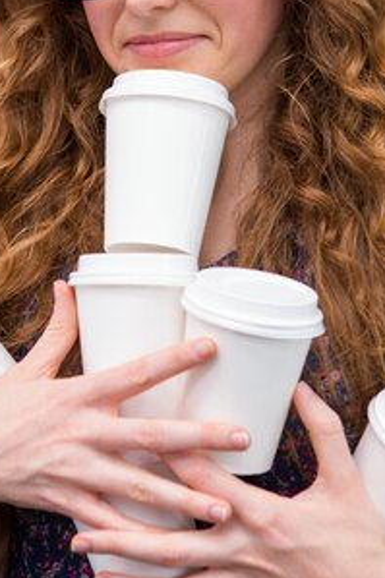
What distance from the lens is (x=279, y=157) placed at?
127 cm

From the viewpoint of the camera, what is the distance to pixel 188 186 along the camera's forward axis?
111 centimetres

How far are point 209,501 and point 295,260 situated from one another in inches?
12.1

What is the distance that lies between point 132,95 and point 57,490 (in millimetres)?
311

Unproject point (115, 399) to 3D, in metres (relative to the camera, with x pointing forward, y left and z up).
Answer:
(1.02, 0.06, -0.08)

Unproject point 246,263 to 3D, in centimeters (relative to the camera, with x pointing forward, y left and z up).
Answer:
(123, -5, 2)

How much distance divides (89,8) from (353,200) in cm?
28

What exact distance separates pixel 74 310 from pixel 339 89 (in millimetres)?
332

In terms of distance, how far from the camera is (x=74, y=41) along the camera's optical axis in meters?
1.37

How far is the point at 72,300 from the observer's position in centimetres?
111

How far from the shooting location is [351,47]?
126 cm

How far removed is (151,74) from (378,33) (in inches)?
10.5

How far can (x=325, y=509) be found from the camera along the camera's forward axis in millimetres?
1046

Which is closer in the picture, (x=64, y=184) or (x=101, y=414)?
(x=101, y=414)

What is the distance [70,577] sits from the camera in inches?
48.3

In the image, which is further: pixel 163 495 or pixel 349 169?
pixel 349 169

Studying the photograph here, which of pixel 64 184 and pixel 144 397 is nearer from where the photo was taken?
pixel 144 397

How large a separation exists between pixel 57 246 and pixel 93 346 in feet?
0.80

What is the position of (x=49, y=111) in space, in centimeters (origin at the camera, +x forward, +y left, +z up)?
(134, 14, 17)

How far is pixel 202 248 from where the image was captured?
1.28 m

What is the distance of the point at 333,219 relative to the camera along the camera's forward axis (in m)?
1.24
